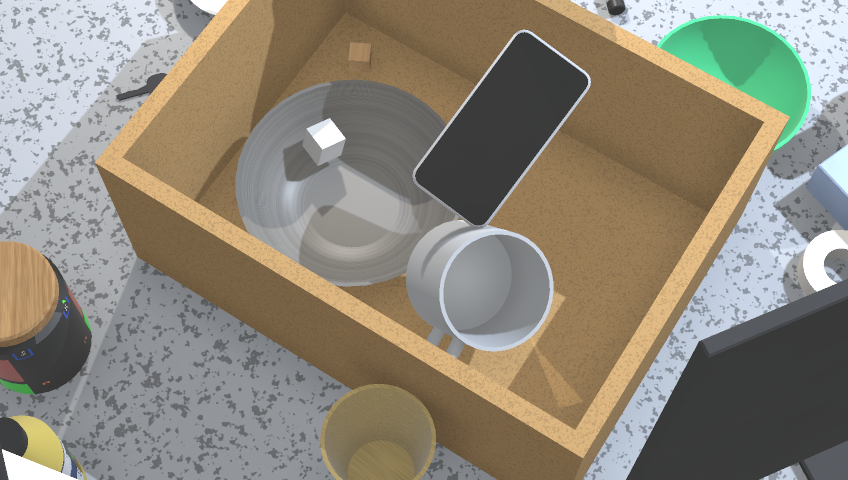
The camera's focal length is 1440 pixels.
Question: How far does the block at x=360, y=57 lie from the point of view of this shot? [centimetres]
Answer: 122.9

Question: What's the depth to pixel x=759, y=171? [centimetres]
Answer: 105.6

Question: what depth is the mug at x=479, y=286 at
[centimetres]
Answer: 112.9

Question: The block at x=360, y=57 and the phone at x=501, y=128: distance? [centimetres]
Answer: 21.9

